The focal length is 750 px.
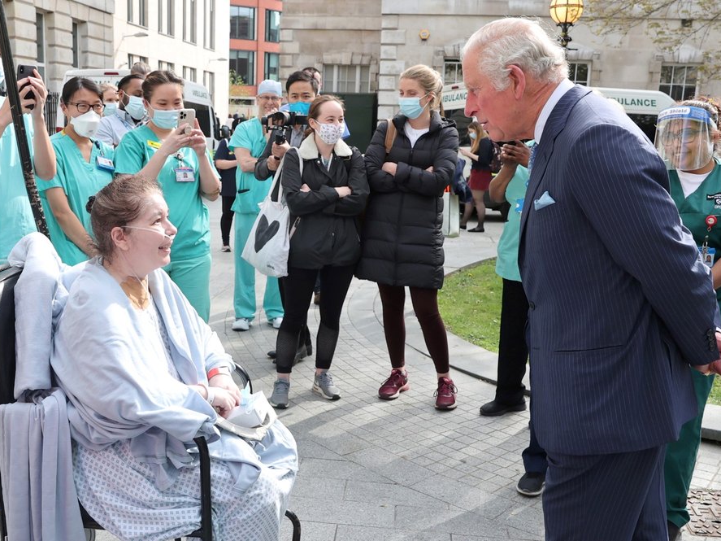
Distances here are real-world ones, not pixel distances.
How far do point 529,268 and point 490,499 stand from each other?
1.88 metres

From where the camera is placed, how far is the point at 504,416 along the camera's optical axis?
496cm

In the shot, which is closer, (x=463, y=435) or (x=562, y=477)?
(x=562, y=477)

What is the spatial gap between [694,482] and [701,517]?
1.41 ft

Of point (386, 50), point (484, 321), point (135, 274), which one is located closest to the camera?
point (135, 274)

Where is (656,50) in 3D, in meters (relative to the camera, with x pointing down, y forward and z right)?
(-6.76, 23.42, 9.11)

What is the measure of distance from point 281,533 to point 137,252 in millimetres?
1511

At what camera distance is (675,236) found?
2.07 m

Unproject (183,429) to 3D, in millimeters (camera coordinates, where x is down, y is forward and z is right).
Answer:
(531, 2504, -590)

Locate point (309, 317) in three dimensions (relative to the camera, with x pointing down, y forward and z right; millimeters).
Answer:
(456, 7297, -496)

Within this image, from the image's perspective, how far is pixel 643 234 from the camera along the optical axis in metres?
2.05

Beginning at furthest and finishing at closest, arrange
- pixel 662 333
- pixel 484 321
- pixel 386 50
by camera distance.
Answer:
pixel 386 50, pixel 484 321, pixel 662 333

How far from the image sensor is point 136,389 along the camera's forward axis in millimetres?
2487

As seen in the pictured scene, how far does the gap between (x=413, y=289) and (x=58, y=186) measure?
2285 mm

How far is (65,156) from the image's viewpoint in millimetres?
4244

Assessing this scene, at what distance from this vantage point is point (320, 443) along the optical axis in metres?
4.48

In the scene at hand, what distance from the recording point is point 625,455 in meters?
2.23

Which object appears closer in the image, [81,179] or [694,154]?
[694,154]

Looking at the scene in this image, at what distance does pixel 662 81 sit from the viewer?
78.6ft

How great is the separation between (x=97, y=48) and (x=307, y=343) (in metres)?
24.7

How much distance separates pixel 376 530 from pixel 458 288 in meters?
5.82

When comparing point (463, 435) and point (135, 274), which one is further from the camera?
point (463, 435)

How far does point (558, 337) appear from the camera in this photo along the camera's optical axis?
7.29ft
